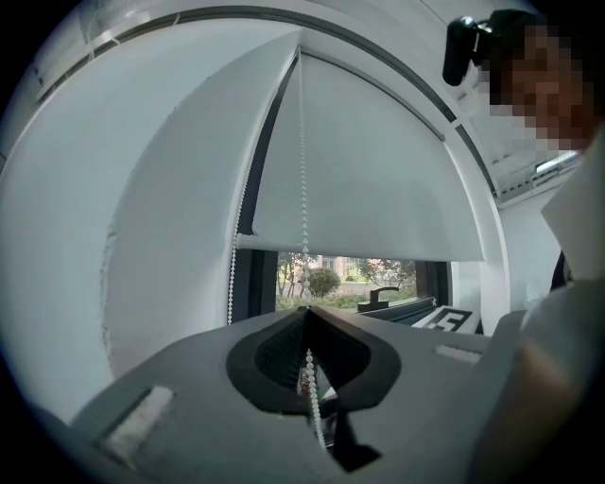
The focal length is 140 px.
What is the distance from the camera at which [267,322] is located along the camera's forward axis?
0.271 feet

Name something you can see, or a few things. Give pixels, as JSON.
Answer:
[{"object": "bead chain", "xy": [303, 180]}, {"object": "window", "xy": [345, 281]}]

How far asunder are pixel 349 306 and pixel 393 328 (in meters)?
0.342

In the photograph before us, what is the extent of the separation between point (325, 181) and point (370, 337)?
26.1 cm

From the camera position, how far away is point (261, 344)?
6.0cm

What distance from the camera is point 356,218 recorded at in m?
0.262

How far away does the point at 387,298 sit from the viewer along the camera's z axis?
415 mm

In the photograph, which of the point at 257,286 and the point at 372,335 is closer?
the point at 372,335

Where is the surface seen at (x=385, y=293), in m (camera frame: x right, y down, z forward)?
(0.270, 0.179, 0.420)

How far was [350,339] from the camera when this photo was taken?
2.62 inches

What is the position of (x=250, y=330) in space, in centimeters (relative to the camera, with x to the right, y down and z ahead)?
(-3.1, 5.3, 7.2)

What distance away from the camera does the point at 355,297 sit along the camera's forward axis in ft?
1.268

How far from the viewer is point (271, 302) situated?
0.272m

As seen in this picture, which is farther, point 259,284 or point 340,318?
point 259,284

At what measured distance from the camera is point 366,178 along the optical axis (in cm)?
29.2

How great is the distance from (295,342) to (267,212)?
7.71 inches

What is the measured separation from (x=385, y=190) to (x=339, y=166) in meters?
0.123

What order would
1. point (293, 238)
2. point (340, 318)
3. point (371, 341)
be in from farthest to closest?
1. point (293, 238)
2. point (340, 318)
3. point (371, 341)
